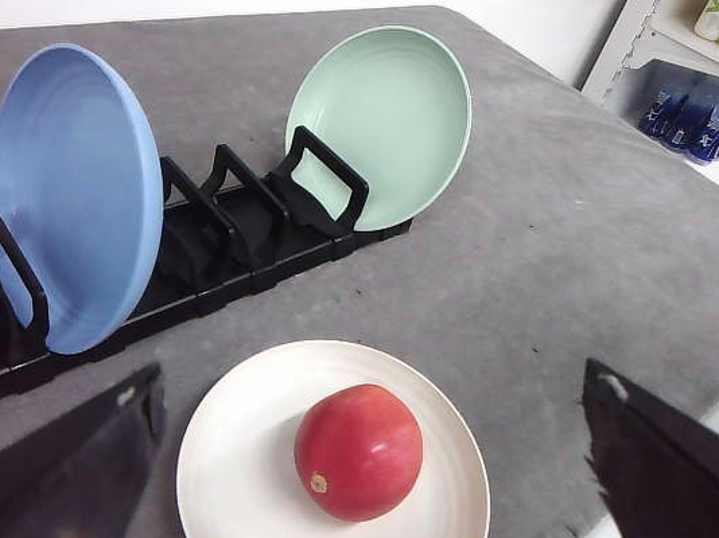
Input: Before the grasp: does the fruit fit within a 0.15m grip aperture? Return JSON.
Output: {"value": true}
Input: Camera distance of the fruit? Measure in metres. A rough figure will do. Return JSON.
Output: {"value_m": 0.36}
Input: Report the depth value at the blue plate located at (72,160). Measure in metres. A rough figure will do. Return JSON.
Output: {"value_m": 0.44}
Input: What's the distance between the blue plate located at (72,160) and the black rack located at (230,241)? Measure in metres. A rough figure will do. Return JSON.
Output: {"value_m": 0.12}
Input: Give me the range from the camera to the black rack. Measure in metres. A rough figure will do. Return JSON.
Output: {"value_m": 0.46}
